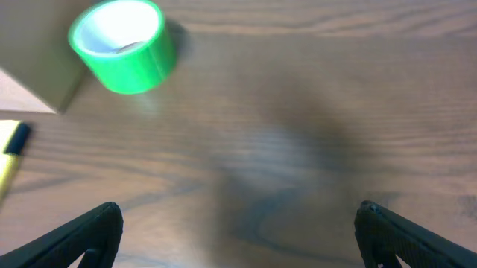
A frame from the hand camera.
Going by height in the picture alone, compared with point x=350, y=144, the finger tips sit lower.
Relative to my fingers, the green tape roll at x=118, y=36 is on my left.
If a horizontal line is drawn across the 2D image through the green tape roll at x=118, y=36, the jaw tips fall below it.
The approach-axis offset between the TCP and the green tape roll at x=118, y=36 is 8.6in.
